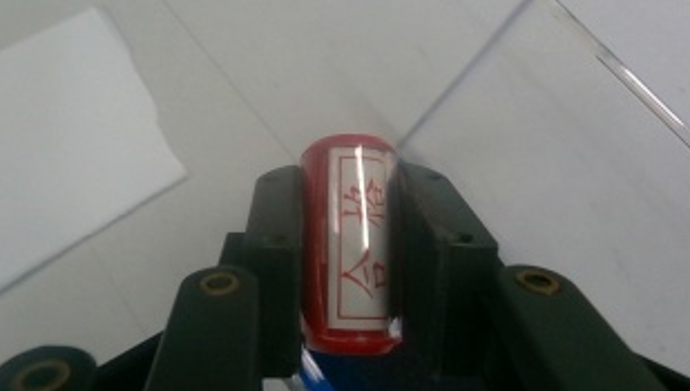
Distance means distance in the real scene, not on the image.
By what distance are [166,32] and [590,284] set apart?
0.225m

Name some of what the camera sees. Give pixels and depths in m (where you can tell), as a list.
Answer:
- clear sheet [604,188]
- red stamp [347,246]: 0.088 m

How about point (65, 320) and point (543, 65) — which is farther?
point (543, 65)

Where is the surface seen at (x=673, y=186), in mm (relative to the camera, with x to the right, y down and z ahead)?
(150, -4, 235)

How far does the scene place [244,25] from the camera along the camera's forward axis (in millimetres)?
237

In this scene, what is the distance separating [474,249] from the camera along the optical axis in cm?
7.3

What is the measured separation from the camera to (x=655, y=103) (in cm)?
25.0

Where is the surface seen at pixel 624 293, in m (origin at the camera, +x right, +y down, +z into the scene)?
(0.117, 0.041, 0.215)

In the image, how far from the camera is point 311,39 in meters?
0.239

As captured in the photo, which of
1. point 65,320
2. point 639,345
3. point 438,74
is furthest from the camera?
point 438,74

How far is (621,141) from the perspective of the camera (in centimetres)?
24.0

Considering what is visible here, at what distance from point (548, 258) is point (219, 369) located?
0.191 meters

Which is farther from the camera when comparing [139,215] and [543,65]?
[543,65]

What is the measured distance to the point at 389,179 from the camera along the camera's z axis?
93 millimetres

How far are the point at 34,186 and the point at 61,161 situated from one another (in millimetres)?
15

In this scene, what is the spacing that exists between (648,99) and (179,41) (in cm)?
23.3

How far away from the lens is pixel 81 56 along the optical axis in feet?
0.722

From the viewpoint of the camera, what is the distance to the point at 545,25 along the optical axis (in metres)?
0.259
